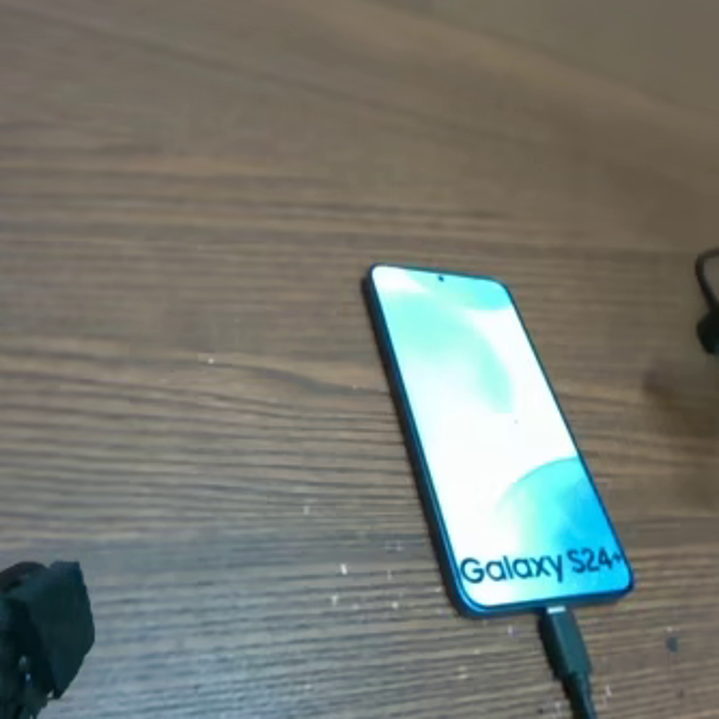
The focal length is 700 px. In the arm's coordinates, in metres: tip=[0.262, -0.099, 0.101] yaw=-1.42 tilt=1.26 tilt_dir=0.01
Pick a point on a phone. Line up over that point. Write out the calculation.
Phone: at (526, 543)
Going straight down, the gripper lands: below the picture
Offset right in the picture ≈ 0.094 m
Offset up in the picture ≈ 0.083 m
Picture right, in the arm's axes = (cos(yaw), sin(yaw)) = (cos(-1.42), sin(-1.42)) = (0.150, -0.989)
Picture up, in the arm's axes = (-sin(yaw), cos(yaw)) = (0.989, 0.150)
Move = offset right × picture right + offset up × picture up = 0.094 × (0.150, -0.989) + 0.083 × (0.989, 0.150) = (0.096, -0.081) m
Goal = tip + move = (0.262, -0.099) + (0.096, -0.081) = (0.358, -0.180) m
Length of the move = √(0.096² + (-0.081)²) = 0.126 m
Already lined up (within 0.02 m)? 0.126 ≥ 0.02, so no
